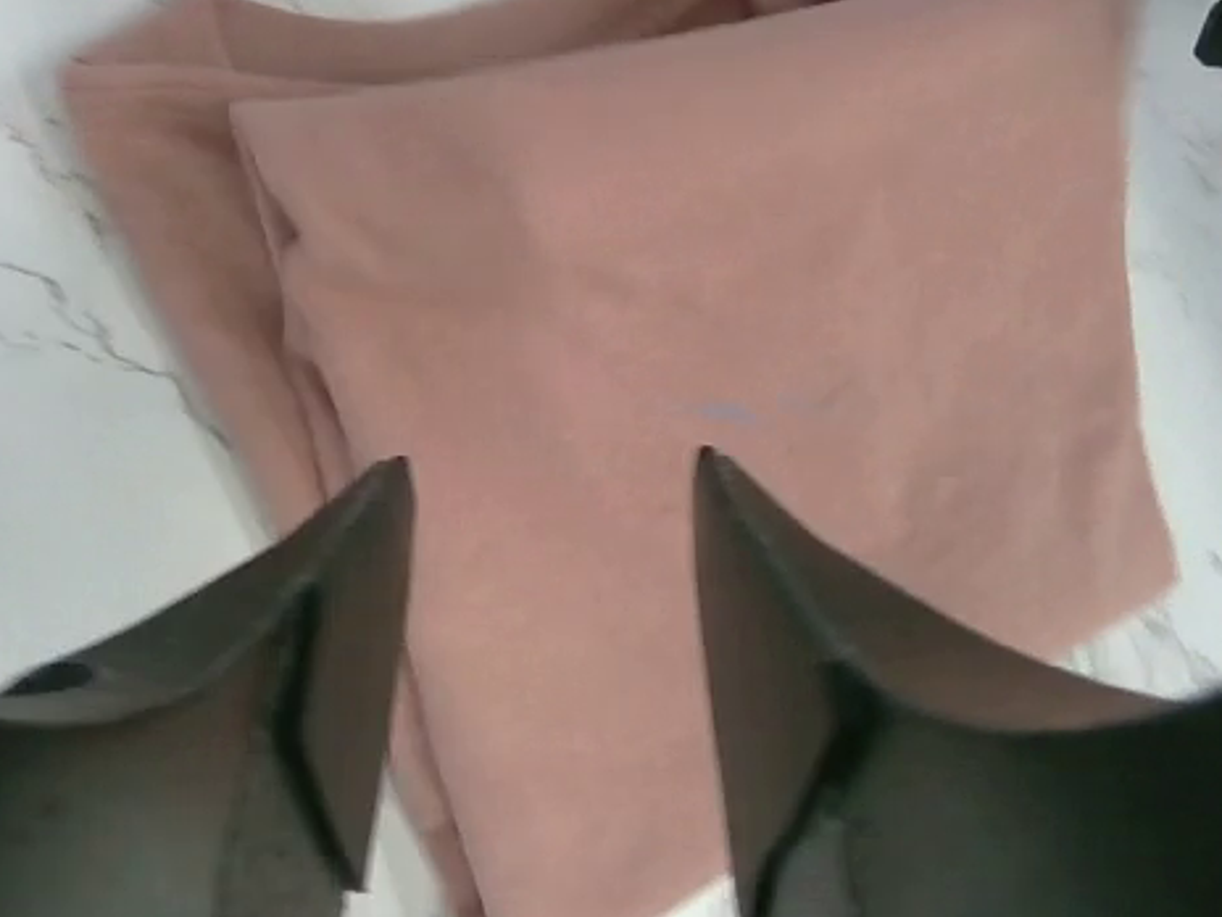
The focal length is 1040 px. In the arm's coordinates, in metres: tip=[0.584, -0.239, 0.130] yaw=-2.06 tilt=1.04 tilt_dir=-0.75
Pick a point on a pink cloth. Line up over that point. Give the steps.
Pink cloth: pixel (659, 204)
Spot straight below the gripper: (372, 474)
Offset right in the picture ≈ 0.057 m
Offset up in the picture ≈ 0.062 m
Picture right, in the arm's axes = (cos(yaw), sin(yaw)) = (cos(-2.06), sin(-2.06)) = (-0.470, -0.883)
Picture up, in the arm's axes = (-sin(yaw), cos(yaw)) = (0.883, -0.470)
Move = offset right · picture right + offset up · picture up = 0.057 · (-0.470, -0.883) + 0.062 · (0.883, -0.470) = (0.028, -0.079) m
New position = tip + move = (0.584, -0.239) + (0.028, -0.079) = (0.612, -0.318) m
Distance to move = √(0.028² + (-0.079)²) = 0.084 m
Already lined up (within 0.02 m)? 0.084 ≥ 0.02, so no
